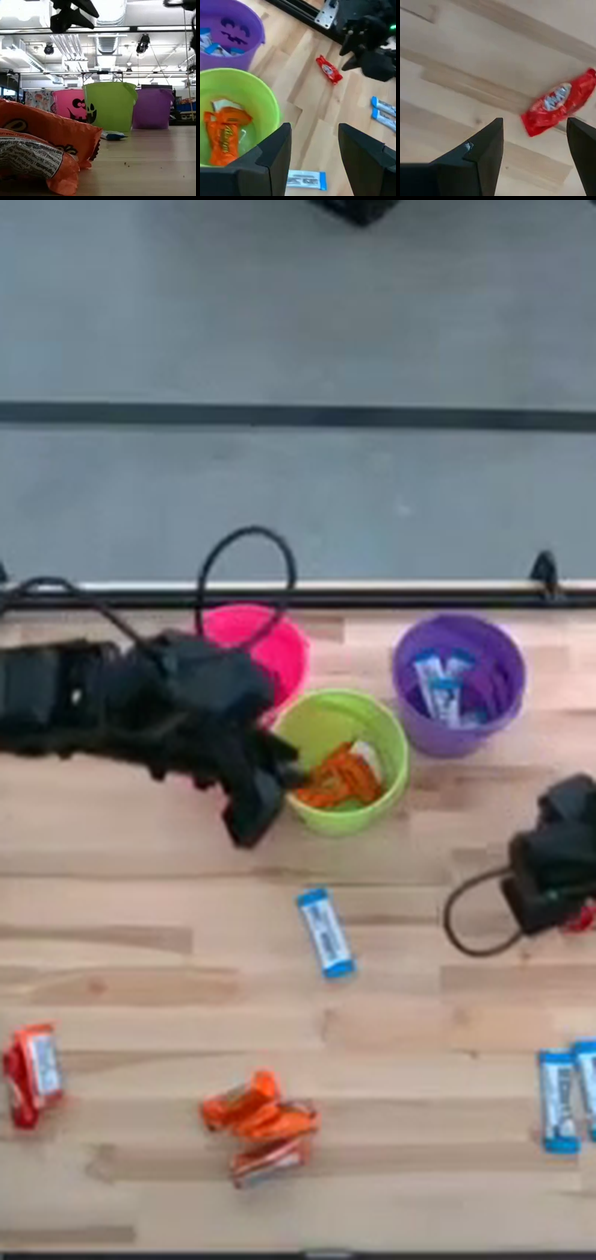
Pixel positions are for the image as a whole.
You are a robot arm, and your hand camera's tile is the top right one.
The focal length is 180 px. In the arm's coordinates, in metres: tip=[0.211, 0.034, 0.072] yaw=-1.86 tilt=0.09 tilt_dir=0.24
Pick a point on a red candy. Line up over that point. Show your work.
Red candy: pixel (559, 103)
Where the gripper would land: (536, 91)
Offset right in the image ≈ 0.022 m
Offset up in the image ≈ -0.006 m
Image right, in the arm's axes = (cos(yaw), sin(yaw)) = (cos(-1.86), sin(-1.86)) = (-0.285, -0.958)
Image up, in the arm's axes = (-sin(yaw), cos(yaw)) = (0.958, -0.285)
Move = offset right * image right + offset up * image up = 0.022 * (-0.285, -0.958) + (-0.006) * (0.958, -0.285) = (-0.012, -0.019) m
Target = tip + move = (0.211, 0.034) + (-0.012, -0.019) = (0.199, 0.015) m
Length of the move = sqrt((-0.012)^2 + (-0.019)^2) = 0.022 m
Lined up to begin with (within 0.02 m)? 0.022 >= 0.02, so no
